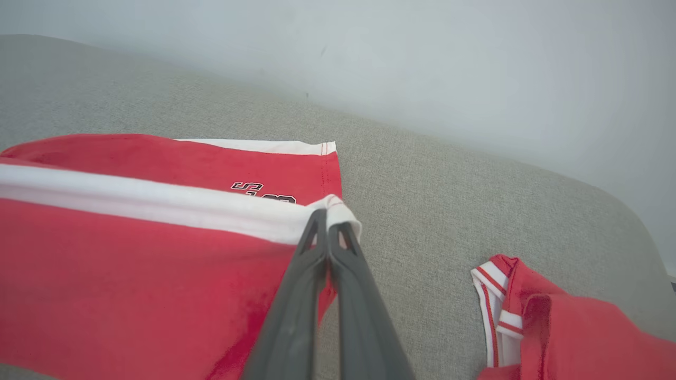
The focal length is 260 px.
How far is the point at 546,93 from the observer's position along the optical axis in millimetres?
366

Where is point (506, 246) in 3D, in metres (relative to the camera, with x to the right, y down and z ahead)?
(0.161, 0.035, 0.245)

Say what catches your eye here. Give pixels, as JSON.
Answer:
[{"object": "red cloth", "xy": [132, 274]}]

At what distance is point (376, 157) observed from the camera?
29.1 cm

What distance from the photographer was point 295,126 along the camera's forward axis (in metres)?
0.306

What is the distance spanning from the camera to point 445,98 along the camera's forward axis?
41.9cm

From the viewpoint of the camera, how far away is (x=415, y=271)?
21.8 cm

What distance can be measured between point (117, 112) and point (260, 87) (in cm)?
28.0

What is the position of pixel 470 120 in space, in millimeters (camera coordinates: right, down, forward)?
(223, -151, 434)

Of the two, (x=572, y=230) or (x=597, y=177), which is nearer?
(x=572, y=230)

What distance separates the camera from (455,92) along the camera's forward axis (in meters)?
0.406

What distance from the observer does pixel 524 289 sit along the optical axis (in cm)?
19.0

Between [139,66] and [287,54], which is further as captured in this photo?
[287,54]

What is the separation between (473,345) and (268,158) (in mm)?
248

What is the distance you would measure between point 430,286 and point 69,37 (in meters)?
0.881

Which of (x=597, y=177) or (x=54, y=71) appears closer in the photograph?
(x=54, y=71)

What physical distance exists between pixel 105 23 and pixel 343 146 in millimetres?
597

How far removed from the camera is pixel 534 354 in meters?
0.160
